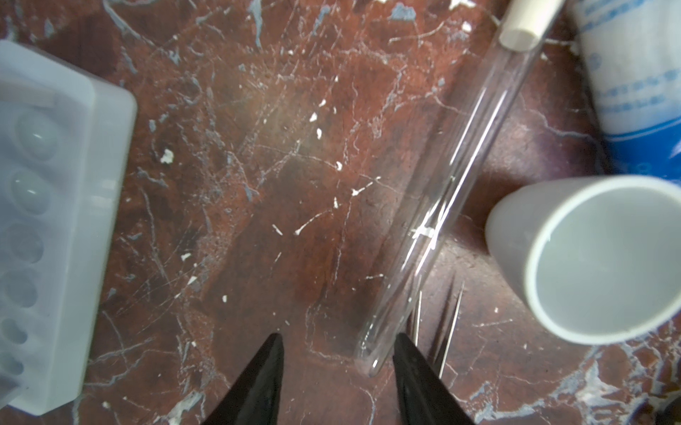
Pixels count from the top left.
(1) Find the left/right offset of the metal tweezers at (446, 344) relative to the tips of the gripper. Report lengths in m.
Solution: 0.052 to the right
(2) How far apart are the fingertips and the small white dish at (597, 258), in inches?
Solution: 3.7
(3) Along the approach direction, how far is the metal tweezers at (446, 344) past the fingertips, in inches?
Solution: 0.5
